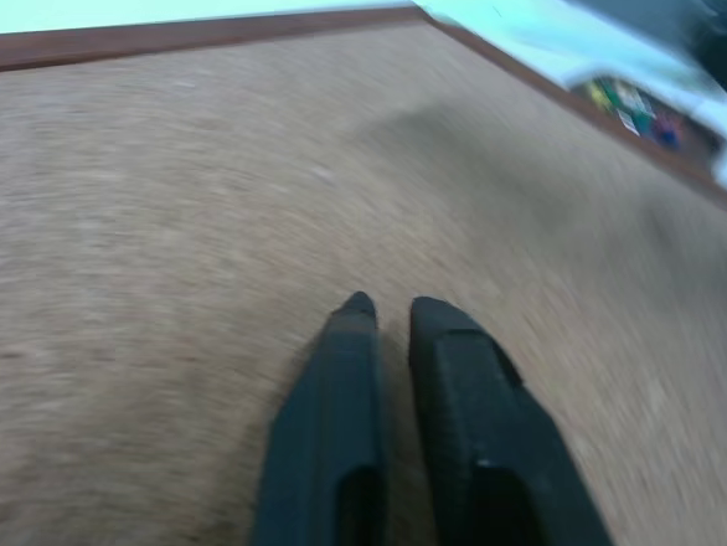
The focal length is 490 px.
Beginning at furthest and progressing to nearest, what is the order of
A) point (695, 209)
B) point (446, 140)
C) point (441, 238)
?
1. point (695, 209)
2. point (446, 140)
3. point (441, 238)

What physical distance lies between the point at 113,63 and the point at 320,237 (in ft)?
0.296

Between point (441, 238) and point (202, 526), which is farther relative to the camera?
point (441, 238)

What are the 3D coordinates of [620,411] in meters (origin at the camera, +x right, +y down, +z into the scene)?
(0.058, 0.031, 0.111)

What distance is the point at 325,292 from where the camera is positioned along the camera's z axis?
10.9 cm

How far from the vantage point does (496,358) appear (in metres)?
0.074

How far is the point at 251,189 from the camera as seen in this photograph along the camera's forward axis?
123mm

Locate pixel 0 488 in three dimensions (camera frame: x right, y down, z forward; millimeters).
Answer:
(-51, 31, 68)

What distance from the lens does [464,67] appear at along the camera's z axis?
25.5cm

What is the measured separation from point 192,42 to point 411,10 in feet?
0.582

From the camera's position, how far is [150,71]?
0.488 ft

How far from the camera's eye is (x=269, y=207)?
12.0cm

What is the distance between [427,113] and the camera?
7.57 inches

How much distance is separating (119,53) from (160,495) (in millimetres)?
138

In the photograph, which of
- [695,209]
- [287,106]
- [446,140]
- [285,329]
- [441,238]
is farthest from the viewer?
[695,209]

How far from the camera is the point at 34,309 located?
3.24 inches

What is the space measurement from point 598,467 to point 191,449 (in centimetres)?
7.8

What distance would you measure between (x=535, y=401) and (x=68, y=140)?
116mm

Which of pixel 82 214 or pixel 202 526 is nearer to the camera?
pixel 202 526

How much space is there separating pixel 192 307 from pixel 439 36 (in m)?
0.250

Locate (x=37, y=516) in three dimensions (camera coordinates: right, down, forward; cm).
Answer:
(-4.6, 3.4, 6.7)

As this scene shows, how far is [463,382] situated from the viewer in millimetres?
67

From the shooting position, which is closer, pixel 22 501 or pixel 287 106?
pixel 22 501
